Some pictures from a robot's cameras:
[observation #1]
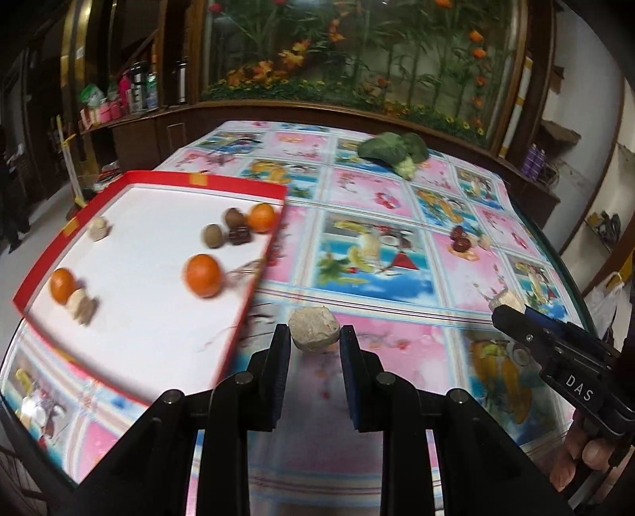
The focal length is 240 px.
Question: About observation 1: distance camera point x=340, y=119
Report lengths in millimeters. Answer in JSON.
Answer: {"estimate_mm": 1056}

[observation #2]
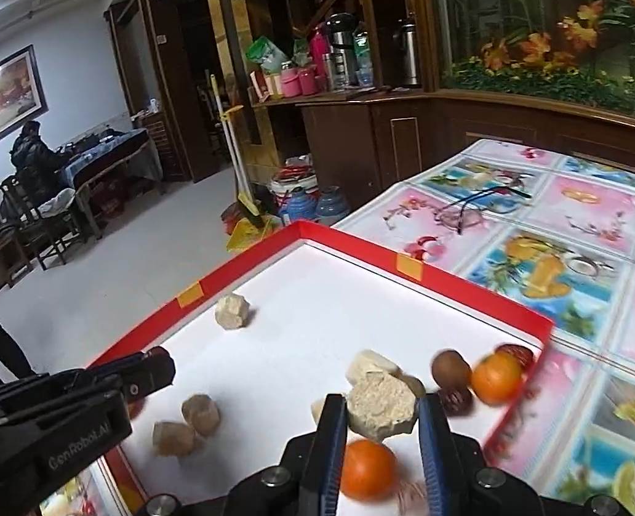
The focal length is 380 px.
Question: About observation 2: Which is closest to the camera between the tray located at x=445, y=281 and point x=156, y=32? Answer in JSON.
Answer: {"estimate": "tray located at x=445, y=281"}

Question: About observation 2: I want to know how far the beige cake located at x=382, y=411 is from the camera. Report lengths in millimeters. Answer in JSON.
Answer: {"estimate_mm": 112}

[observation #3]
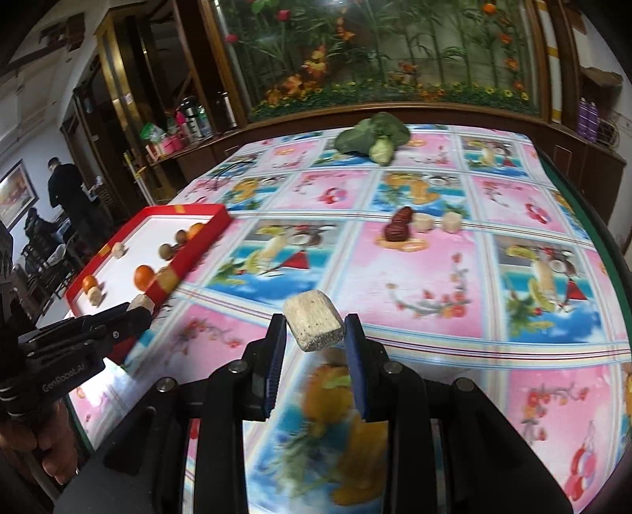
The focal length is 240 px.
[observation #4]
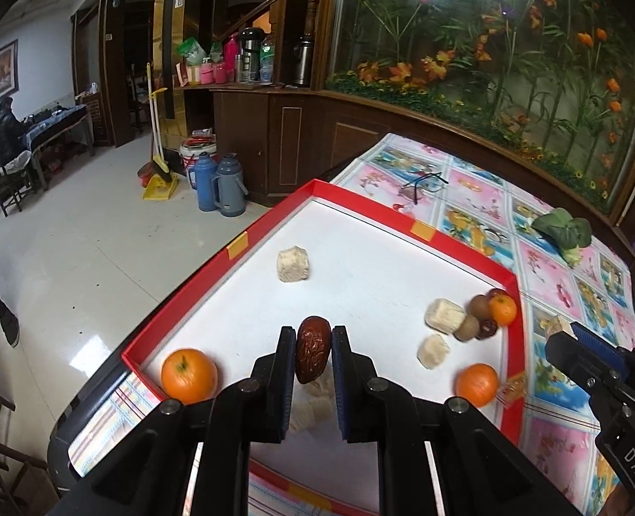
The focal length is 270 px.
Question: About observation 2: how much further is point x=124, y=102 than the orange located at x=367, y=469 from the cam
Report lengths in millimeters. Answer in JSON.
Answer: {"estimate_mm": 4018}

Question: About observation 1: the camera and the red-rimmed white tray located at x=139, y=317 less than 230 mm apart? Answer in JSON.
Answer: {"estimate": true}

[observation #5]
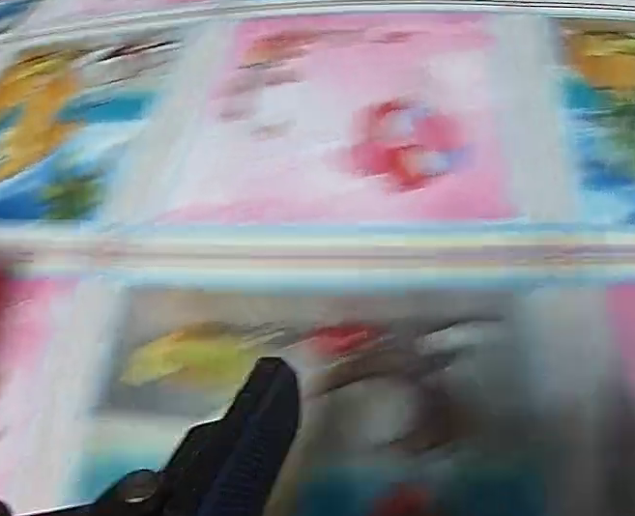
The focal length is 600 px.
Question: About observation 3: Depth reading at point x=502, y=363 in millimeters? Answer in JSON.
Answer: {"estimate_mm": 116}

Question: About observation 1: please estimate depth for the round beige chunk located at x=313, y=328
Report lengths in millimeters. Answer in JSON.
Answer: {"estimate_mm": 120}

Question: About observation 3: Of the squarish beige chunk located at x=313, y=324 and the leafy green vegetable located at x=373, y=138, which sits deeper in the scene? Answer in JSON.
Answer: {"estimate": "leafy green vegetable"}

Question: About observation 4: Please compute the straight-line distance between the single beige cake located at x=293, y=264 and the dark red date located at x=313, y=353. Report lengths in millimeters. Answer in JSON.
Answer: {"estimate_mm": 98}

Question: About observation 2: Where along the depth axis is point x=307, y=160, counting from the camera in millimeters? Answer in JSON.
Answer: {"estimate_mm": 2011}

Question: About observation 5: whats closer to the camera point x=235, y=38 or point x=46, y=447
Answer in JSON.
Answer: {"estimate": "point x=46, y=447"}

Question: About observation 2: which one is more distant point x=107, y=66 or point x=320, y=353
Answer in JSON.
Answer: {"estimate": "point x=107, y=66"}

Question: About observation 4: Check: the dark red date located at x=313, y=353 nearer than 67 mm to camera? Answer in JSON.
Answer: {"estimate": false}

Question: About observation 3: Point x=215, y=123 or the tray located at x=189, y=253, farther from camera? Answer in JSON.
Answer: {"estimate": "point x=215, y=123"}

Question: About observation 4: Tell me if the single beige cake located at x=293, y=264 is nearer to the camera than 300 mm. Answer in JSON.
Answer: {"estimate": true}

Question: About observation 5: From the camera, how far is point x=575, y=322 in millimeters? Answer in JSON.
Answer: {"estimate_mm": 148}

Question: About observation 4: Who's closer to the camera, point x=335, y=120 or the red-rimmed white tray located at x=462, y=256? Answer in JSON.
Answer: {"estimate": "red-rimmed white tray located at x=462, y=256"}

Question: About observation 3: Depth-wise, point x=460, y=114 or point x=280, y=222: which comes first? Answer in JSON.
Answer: {"estimate": "point x=280, y=222"}

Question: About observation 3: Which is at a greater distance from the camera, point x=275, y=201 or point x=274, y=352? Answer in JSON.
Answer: {"estimate": "point x=275, y=201"}

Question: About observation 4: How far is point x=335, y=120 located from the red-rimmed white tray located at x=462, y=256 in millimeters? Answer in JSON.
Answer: {"estimate_mm": 1204}

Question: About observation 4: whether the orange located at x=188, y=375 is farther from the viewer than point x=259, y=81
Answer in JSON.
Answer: {"estimate": false}

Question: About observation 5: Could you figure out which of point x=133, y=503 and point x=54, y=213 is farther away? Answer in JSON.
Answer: {"estimate": "point x=54, y=213"}

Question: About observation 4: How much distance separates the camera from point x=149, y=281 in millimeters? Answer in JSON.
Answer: {"estimate_mm": 1115}

